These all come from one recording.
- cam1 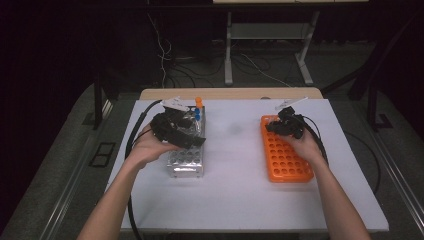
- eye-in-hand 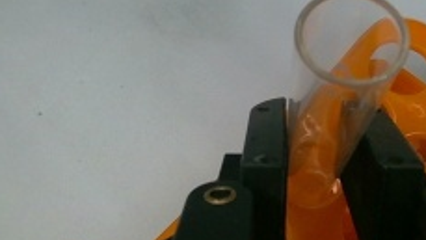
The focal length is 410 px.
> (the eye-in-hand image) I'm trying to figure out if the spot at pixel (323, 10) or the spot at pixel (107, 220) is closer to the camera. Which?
Looks like the spot at pixel (323, 10).
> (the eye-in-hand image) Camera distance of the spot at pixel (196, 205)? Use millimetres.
Looks like 70 millimetres.
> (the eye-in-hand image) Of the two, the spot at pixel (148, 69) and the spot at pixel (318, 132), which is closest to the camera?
It's the spot at pixel (318, 132).
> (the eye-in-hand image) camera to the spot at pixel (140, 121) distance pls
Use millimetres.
178 millimetres from the camera.
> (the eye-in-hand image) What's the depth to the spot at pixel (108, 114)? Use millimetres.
183 millimetres, roughly.
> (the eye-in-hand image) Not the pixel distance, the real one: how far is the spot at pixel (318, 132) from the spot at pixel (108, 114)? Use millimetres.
~128 millimetres
